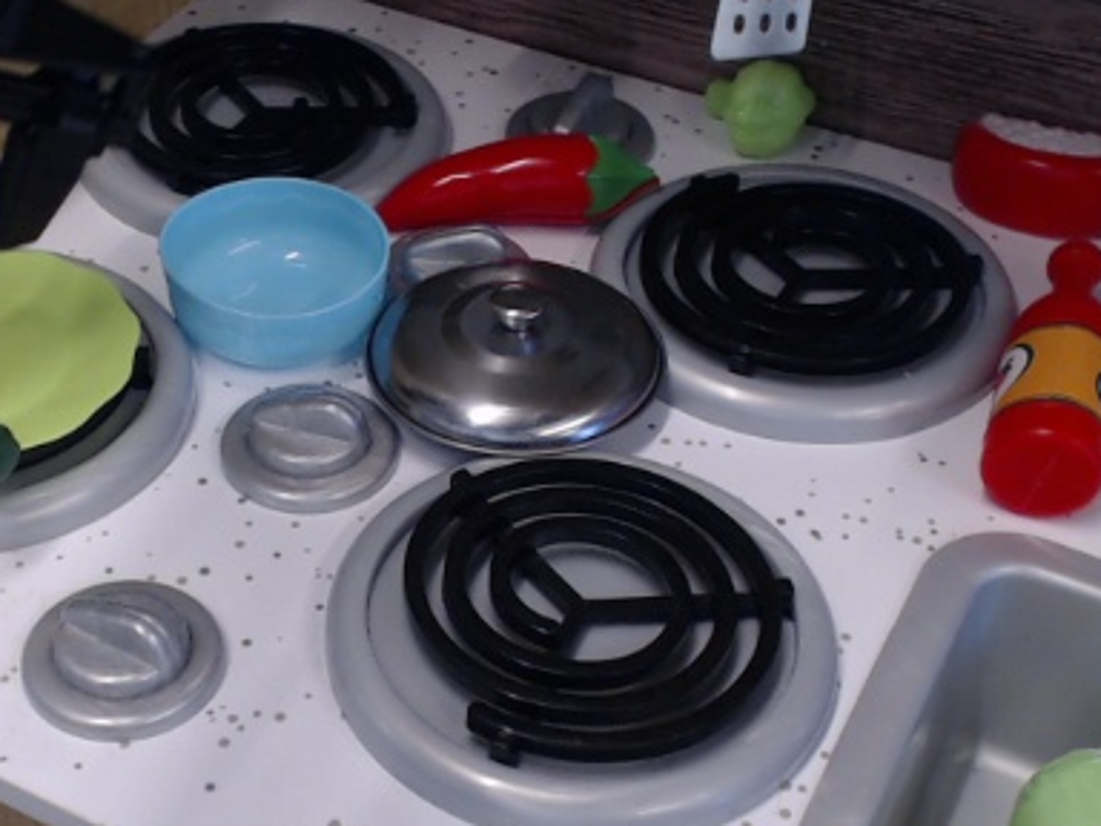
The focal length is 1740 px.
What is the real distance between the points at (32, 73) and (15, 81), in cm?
0.7
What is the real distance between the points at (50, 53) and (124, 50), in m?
0.02
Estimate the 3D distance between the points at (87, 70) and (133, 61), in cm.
1.6
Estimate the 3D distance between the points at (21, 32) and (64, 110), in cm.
2.5
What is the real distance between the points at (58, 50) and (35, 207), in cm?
4.9
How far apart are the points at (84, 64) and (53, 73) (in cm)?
2.2
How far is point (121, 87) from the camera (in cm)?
46.3
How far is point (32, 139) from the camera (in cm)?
46.6
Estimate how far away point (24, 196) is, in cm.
47.5
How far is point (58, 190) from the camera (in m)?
0.47
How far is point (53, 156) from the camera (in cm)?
46.4
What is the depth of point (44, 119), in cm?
45.6
